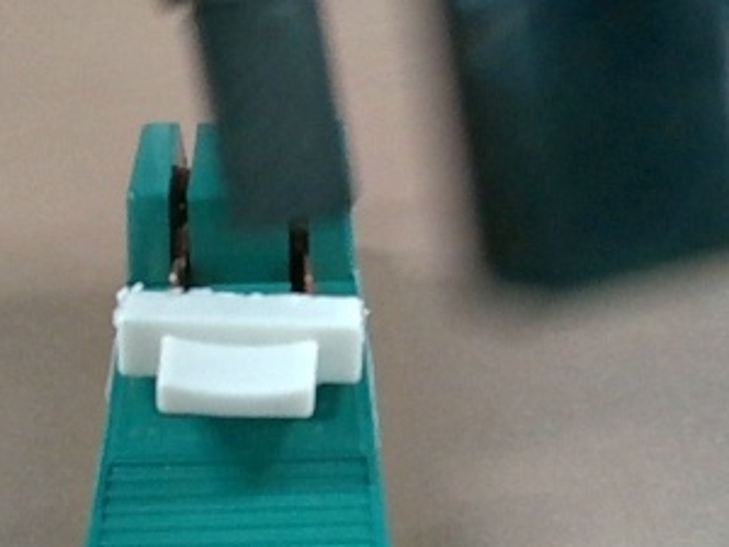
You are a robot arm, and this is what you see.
1. Of the load switch near 239,494 and point 647,273, is the latter farther from the camera?
1) Yes
2) No
2)
2. How far is point 200,528 from where the picture was taken?
1) 23 cm
2) 8 cm
3) 13 cm
3)
3. What's the depth to point 414,147?
1) 16 cm
2) 27 cm
2)
4. Is point 266,91 more distant from the camera than 30 cm?
1) Yes
2) No
2)
5. Which one is more in the foreground, point 603,339 or point 290,497?
1) point 603,339
2) point 290,497
2)
6. From where this photo was taken, how far away is point 207,307?
1) 4 cm
2) 14 cm
3) 8 cm
2)
